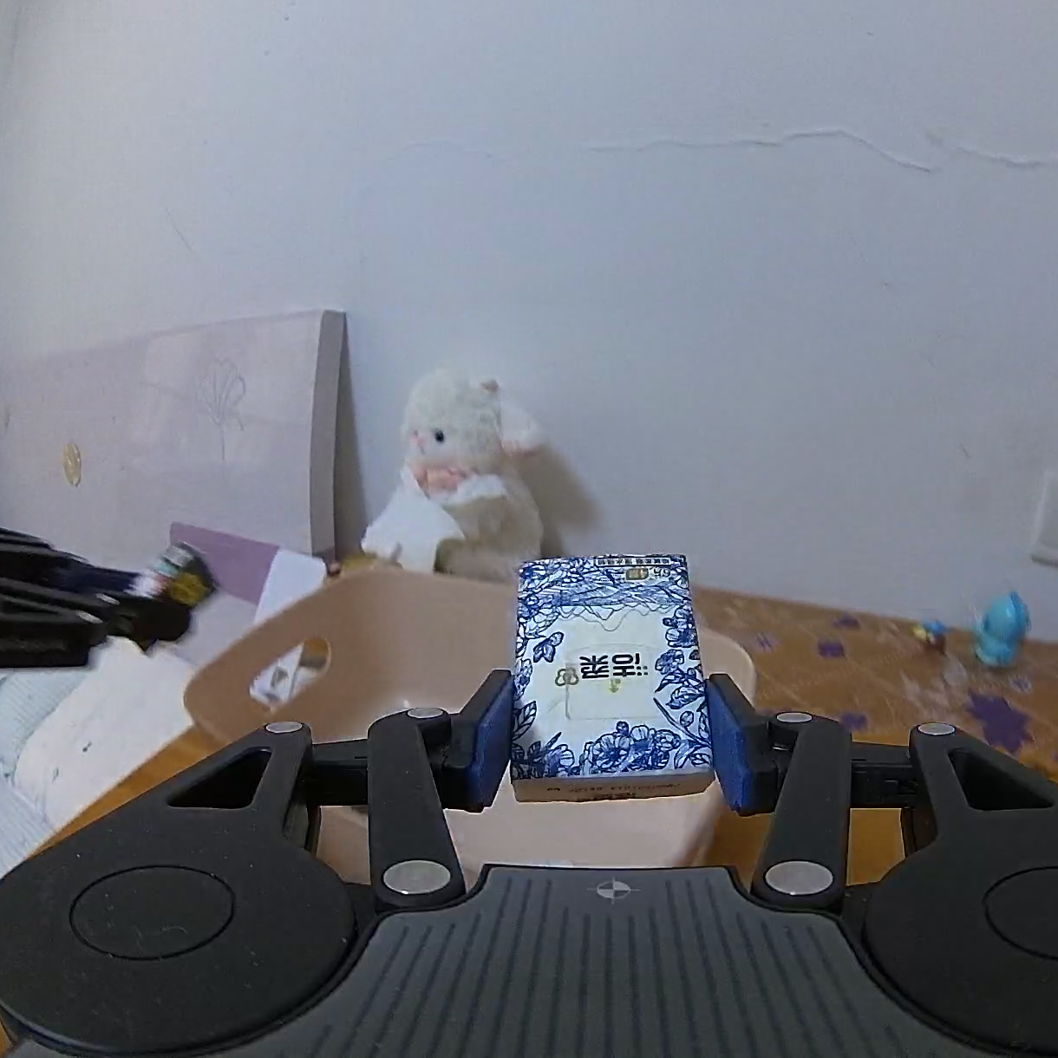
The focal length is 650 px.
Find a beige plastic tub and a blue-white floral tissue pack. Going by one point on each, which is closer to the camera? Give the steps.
Beige plastic tub: at (407, 641), depth ≈ 47.0 cm
Blue-white floral tissue pack: at (609, 672), depth ≈ 13.6 cm
Compare the depths: 13.6 < 47.0
Answer: blue-white floral tissue pack
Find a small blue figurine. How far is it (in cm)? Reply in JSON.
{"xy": [1004, 625], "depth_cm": 51.6}
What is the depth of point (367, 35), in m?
0.574
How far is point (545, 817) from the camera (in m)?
0.366
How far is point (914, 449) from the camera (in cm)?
56.0
